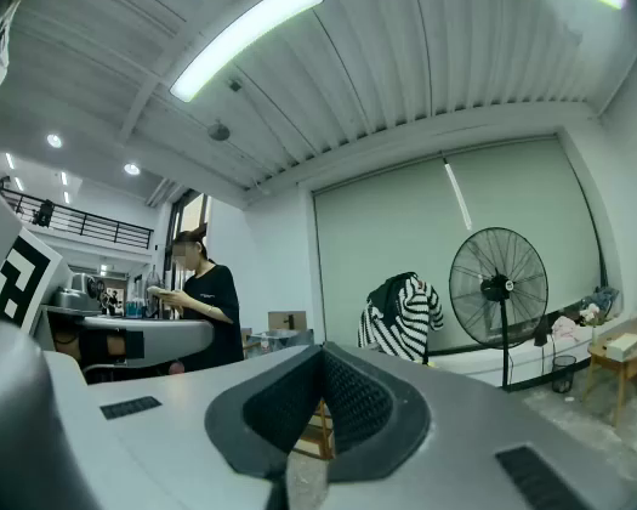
Q: The surface at (220,236) to the surface at (367,148), how far, in m?
A: 2.69 m
Q: Estimate the camera's range to the surface at (278,166). (in m)
A: 2.35 m
Q: So how far away from us is the surface at (220,236) in this picture, in m?
A: 3.02 m
Q: The surface at (285,196) farther than the surface at (227,134) by, in m?
A: 1.13 m
Q: Camera distance of the surface at (314,234), in m?
A: 2.32 m
Q: Need depth of the surface at (443,209) from the camera. (in m)
A: 1.68 m
